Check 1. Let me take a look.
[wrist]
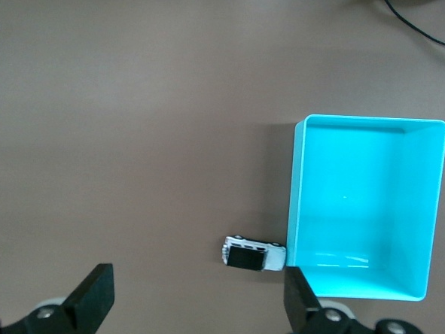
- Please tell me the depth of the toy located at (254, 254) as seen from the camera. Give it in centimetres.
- roughly 57.0 centimeters
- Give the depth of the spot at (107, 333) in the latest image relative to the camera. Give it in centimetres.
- roughly 64.0 centimeters
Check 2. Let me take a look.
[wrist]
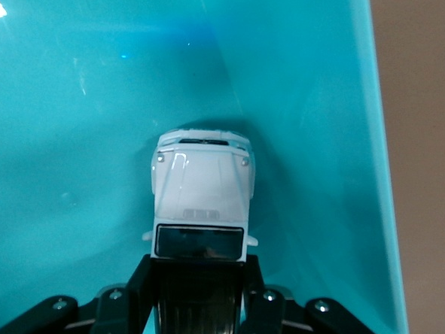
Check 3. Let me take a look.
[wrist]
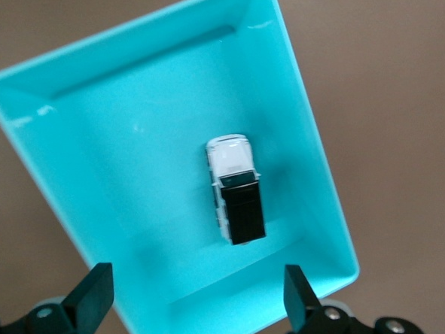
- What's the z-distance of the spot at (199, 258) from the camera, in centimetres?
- roughly 38.9 centimeters
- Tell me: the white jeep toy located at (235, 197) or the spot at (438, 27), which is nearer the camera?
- the white jeep toy located at (235, 197)
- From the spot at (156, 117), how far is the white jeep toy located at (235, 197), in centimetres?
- roughly 13.1 centimeters
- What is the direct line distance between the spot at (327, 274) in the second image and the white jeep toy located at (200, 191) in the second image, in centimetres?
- roughly 11.6 centimeters
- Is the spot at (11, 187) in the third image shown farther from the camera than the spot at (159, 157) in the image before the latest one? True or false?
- true
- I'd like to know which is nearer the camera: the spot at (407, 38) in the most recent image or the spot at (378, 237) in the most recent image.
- the spot at (407, 38) in the most recent image
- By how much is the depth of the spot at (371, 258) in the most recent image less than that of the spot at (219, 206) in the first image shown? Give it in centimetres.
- 15.8 centimeters
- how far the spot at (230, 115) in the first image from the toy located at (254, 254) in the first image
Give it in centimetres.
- roughly 28.0 centimeters
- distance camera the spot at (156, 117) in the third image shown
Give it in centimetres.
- roughly 34.0 centimeters
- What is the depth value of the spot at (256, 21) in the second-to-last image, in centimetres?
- roughly 12.8 centimeters
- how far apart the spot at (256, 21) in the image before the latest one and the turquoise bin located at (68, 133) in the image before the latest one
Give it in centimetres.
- roughly 11.0 centimeters
